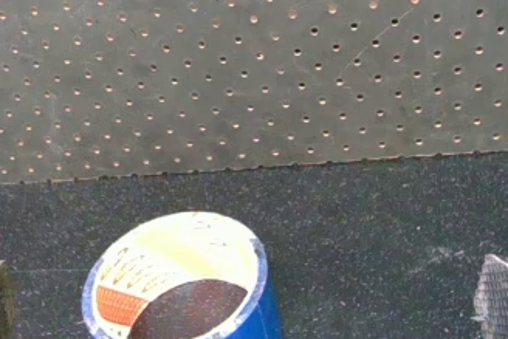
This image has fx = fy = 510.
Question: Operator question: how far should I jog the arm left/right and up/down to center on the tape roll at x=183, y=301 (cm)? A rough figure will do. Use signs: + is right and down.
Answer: [-4, +16]

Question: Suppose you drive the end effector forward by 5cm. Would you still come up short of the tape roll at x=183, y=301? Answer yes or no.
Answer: Yes.

